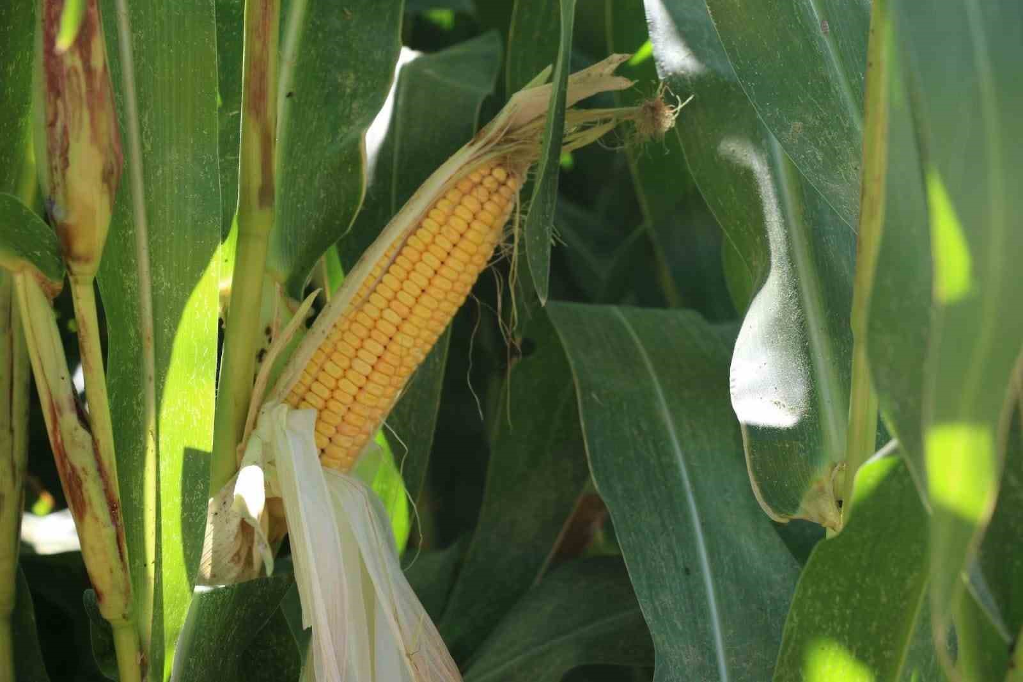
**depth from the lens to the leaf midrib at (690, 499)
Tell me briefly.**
713 millimetres.

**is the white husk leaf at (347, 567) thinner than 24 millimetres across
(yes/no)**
no

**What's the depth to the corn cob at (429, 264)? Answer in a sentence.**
I'd estimate 646 millimetres.

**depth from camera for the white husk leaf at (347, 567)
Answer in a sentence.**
It's 632 millimetres away.

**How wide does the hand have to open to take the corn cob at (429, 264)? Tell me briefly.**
Roughly 47 millimetres.

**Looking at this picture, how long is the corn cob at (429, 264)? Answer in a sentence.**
I'd put the corn cob at (429, 264) at 238 millimetres.

